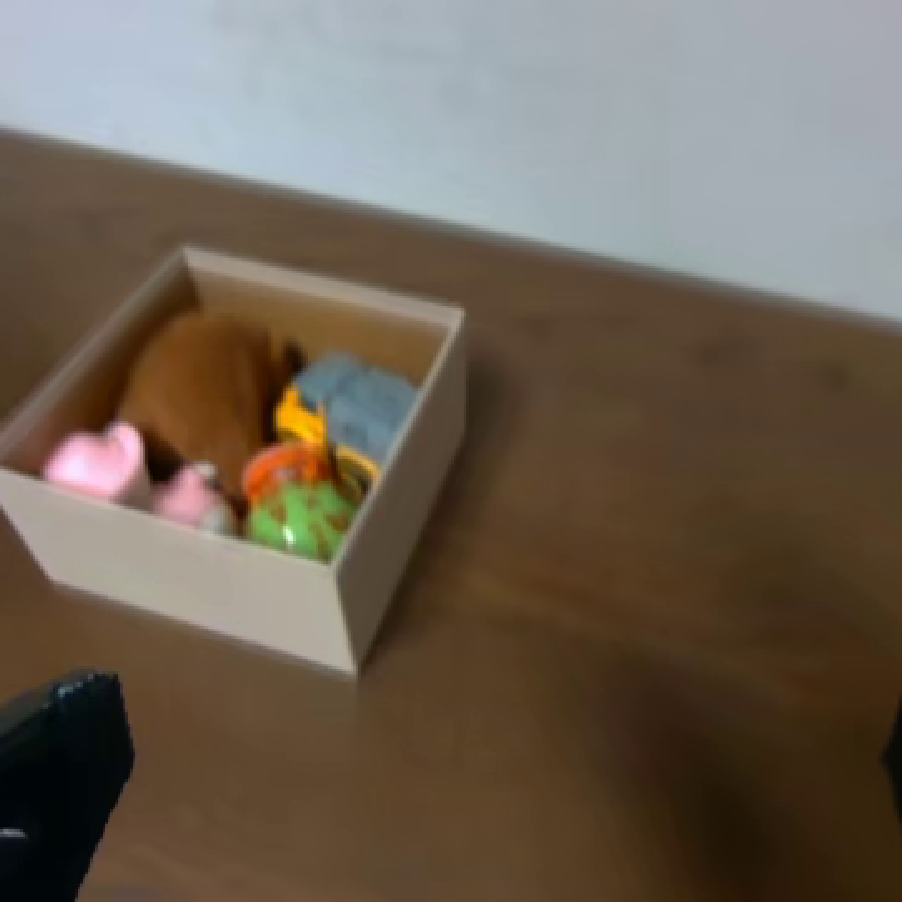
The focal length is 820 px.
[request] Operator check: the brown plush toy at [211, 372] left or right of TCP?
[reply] My answer: left.
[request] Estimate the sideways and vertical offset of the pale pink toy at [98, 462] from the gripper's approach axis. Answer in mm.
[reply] The alignment correction needed for the pale pink toy at [98, 462] in the gripper's own frame is 206 mm to the left and 106 mm down.
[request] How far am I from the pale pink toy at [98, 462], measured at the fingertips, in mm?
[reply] My estimate: 377 mm.
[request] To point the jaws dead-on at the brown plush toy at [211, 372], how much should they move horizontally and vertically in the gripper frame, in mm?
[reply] It's 166 mm to the left and 80 mm down.
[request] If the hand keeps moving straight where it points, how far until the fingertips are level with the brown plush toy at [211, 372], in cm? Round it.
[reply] 36 cm more.
